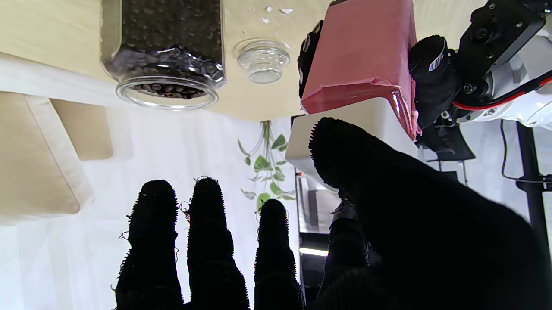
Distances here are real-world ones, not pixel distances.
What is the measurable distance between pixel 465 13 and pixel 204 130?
0.680 meters

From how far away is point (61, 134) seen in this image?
42.3 cm

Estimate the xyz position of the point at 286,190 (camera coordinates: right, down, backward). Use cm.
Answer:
(7.2, 17.6, -116.4)

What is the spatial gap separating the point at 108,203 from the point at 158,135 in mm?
207

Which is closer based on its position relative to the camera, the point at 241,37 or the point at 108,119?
the point at 241,37

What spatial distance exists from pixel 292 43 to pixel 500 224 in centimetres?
41.6

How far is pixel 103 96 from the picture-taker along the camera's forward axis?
0.505 metres

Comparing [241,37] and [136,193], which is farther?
[136,193]

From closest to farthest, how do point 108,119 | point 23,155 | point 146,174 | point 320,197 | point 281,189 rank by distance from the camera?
point 23,155 → point 108,119 → point 146,174 → point 281,189 → point 320,197

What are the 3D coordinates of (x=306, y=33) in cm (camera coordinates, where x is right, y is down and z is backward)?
(5.7, -19.7, -38.2)

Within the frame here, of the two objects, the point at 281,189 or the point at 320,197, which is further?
the point at 320,197

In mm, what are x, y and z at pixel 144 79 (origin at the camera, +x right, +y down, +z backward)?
(-110, -65, -202)

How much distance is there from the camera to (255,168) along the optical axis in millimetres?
1048

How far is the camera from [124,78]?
205 millimetres

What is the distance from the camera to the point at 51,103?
42.2cm

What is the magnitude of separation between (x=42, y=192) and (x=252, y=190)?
2.238 ft

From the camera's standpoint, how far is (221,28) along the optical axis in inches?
9.07

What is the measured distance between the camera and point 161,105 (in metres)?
0.266

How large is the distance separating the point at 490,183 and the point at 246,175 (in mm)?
2833

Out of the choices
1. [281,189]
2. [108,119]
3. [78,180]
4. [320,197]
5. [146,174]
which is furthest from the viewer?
[320,197]

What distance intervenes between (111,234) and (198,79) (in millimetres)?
414

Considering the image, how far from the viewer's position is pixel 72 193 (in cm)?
41.8

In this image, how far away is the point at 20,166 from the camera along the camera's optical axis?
1.204 feet
